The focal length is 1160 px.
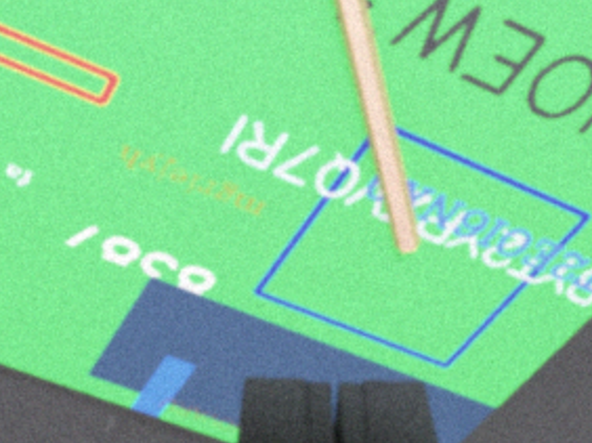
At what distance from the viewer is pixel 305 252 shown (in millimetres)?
212

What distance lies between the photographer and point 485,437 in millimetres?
266

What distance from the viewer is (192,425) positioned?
0.800ft

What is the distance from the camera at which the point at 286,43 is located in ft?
0.60

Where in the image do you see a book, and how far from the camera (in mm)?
[517,5], 179 mm

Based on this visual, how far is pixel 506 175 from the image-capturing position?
20.1 centimetres
